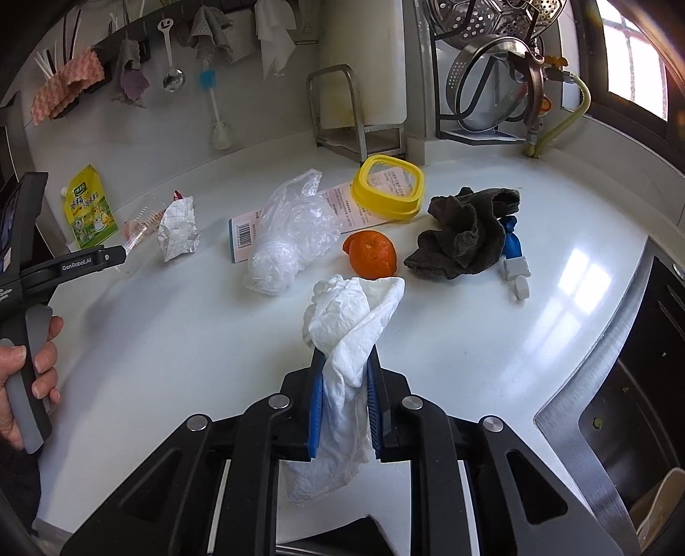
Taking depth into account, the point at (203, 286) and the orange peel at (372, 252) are 15.4 cm apart.
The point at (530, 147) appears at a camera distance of 38.6 cm.
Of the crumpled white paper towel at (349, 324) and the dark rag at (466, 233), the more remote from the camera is the dark rag.
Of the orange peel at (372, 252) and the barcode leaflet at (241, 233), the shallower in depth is the orange peel.
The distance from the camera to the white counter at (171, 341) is 17.3 cm.
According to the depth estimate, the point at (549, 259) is 18.6 cm from the camera.
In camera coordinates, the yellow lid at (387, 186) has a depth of 23.9 cm.
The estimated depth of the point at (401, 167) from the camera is 24.3 cm.
